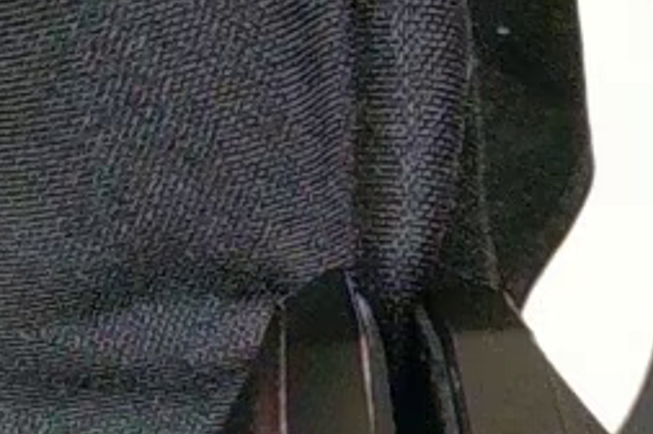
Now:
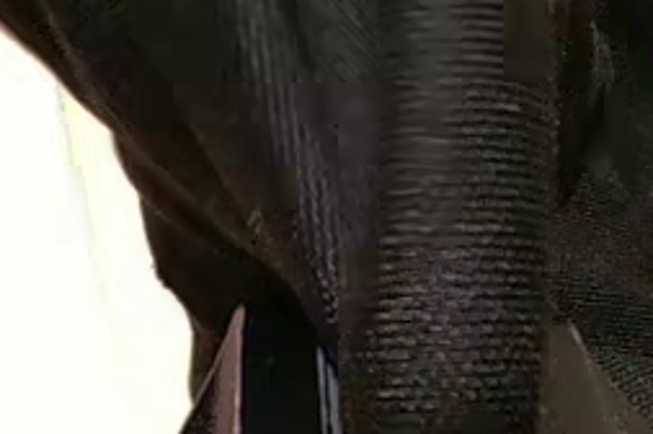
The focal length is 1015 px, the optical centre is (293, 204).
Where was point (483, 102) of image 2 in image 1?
moved
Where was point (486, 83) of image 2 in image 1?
moved
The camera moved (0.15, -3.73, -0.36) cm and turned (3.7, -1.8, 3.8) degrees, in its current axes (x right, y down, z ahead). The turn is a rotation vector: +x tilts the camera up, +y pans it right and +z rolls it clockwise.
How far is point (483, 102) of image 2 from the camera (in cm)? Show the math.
In image 1: it moved, so can't triangulate
Depth ≈ 8.2 cm
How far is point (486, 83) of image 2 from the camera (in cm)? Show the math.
In image 1: it moved, so can't triangulate
Depth ≈ 8.3 cm
